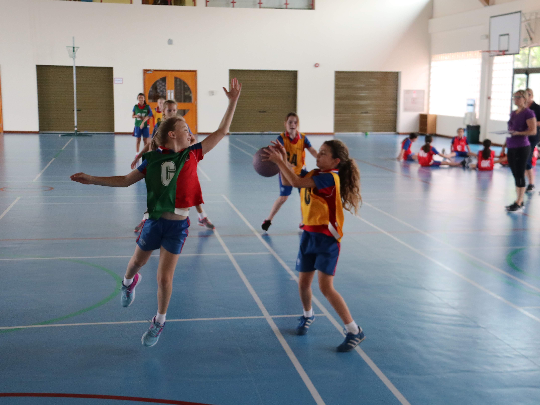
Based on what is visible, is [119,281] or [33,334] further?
[119,281]

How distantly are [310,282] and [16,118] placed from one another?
881 inches

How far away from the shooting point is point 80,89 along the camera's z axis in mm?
23448

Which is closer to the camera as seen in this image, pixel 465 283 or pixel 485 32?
pixel 465 283

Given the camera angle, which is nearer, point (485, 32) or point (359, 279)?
point (359, 279)

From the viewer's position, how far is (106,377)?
11.1 ft

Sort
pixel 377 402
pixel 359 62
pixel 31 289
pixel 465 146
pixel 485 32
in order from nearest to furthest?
pixel 377 402 → pixel 31 289 → pixel 465 146 → pixel 485 32 → pixel 359 62

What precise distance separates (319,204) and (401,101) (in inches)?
912

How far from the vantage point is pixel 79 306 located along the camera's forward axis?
4574 millimetres

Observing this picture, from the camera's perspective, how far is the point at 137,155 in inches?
329

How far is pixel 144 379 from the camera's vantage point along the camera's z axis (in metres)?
3.37

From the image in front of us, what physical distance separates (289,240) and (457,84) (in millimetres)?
18786

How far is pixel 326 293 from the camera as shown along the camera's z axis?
12.5 feet

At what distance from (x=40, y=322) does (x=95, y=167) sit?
9.34m

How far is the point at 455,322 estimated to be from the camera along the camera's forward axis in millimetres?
4374

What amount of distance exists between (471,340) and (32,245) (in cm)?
474

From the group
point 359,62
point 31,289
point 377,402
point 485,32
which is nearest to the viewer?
point 377,402

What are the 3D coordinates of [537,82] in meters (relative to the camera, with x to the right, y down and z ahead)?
(8.44, -3.79, 18.17)

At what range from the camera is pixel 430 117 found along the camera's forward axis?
988 inches

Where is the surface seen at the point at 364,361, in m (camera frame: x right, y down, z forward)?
(0.61, 1.03, 3.69)

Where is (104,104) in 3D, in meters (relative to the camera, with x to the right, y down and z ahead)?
(-6.93, -4.11, 23.85)

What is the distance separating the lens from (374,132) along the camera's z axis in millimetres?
26079

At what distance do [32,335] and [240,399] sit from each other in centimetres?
171
